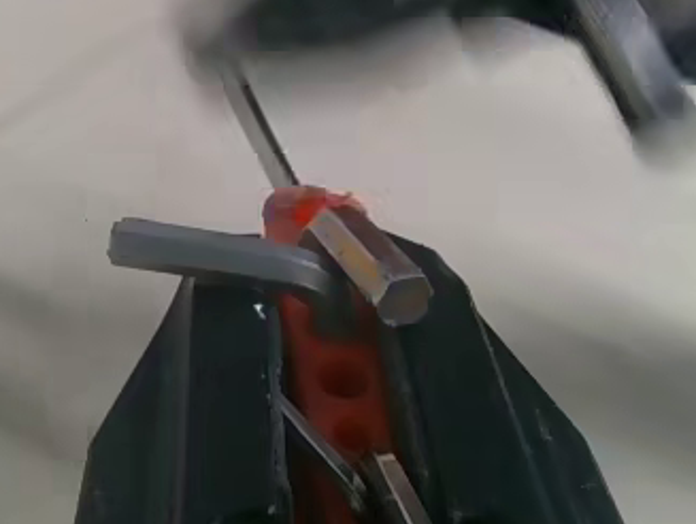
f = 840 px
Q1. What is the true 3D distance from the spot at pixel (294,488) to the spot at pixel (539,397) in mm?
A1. 22 millimetres.

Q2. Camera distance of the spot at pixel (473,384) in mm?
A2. 72 millimetres.

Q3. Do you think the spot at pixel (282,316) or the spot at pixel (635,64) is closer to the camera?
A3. The spot at pixel (282,316).

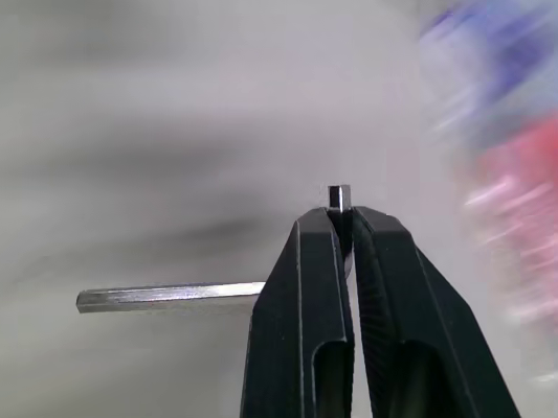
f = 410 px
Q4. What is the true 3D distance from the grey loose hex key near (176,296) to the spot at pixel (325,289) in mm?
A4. 39 millimetres.

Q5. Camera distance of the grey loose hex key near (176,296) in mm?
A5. 91 millimetres.

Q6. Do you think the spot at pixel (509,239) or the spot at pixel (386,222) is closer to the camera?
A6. The spot at pixel (386,222).

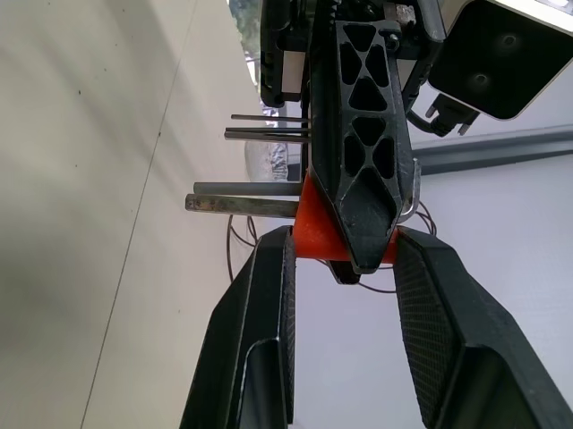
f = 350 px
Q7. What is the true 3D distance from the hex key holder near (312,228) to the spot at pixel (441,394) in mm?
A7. 46 millimetres.

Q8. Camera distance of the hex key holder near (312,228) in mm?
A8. 91 millimetres.

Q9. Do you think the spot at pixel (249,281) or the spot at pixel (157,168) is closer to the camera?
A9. The spot at pixel (249,281).

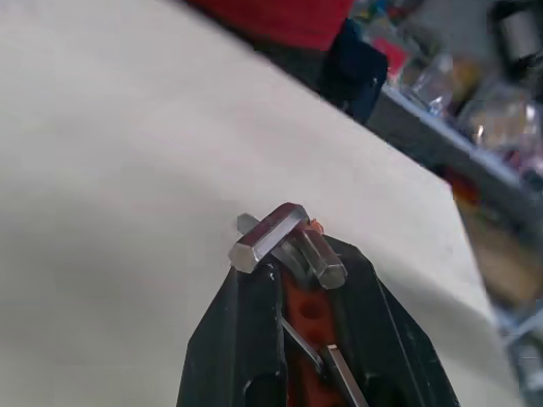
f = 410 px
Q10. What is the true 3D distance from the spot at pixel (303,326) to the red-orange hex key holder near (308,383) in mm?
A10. 10 millimetres.

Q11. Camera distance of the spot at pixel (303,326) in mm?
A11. 71 millimetres.

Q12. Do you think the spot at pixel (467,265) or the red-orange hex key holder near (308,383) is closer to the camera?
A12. The red-orange hex key holder near (308,383).

